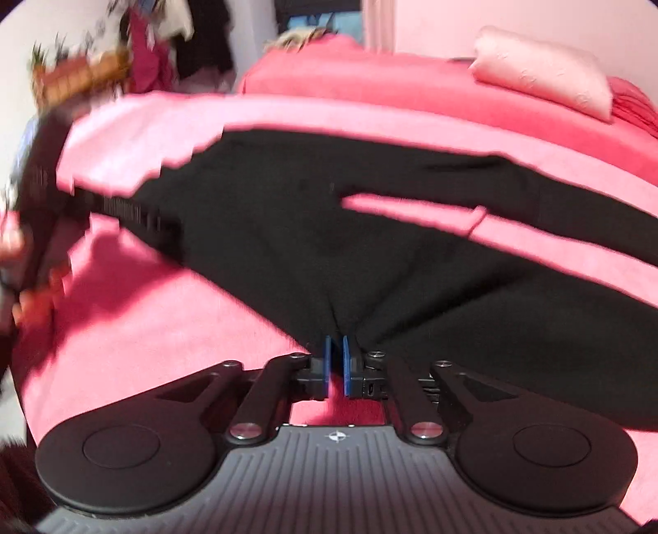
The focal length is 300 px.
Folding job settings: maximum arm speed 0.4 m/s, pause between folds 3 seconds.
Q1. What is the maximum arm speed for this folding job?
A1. 0.4 m/s

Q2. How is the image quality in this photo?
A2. The scene is brightly lit, but the picture looks a little soft, with some blur at the left side.

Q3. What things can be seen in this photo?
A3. Black pants, pink bedding, a pillow, grippers, hanging clothes, plants

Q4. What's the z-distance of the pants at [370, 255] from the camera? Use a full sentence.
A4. The camera sees the pants at [370, 255] at a depth of 22.8 cm.

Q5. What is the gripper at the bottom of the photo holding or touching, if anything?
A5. The edge of the black fabric

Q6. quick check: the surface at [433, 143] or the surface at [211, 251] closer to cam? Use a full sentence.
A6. Comparing the surface at [433, 143] and the surface at [211, 251], the smaller distance from the camera belongs to the surface at [211, 251].

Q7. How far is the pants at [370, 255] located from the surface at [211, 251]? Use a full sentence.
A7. The real-world distance between the pants at [370, 255] and the surface at [211, 251] is approximately 14.2 cm.

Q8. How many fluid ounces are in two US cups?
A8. Two US cups equal 16 US fluid ounces.

